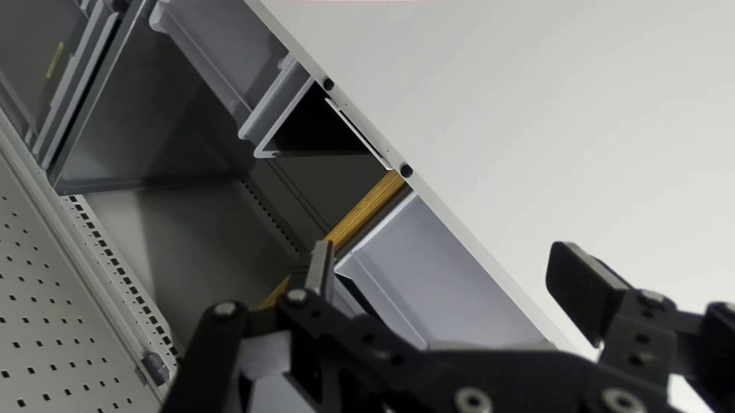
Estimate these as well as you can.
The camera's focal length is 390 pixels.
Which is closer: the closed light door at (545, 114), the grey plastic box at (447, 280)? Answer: The closed light door.
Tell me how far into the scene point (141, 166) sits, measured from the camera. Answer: 951 millimeters.
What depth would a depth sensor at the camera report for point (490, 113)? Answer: 404 millimeters.
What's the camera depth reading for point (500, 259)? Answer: 416 millimeters.
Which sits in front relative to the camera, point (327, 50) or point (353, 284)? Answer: Point (327, 50).
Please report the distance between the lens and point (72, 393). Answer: 509 millimeters.
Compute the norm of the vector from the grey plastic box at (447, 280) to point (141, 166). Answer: 815 millimeters.
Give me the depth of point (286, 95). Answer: 557 millimeters.
